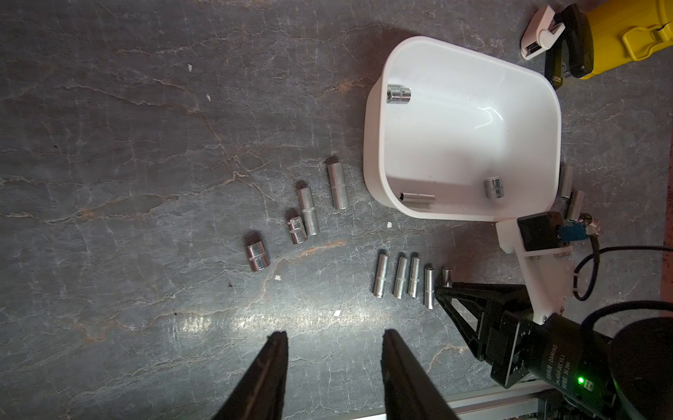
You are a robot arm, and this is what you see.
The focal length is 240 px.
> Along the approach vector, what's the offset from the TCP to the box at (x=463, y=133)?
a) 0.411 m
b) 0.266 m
b
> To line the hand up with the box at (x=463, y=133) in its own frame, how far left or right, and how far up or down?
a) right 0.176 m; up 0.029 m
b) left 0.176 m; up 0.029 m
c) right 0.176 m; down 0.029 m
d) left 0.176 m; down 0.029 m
a
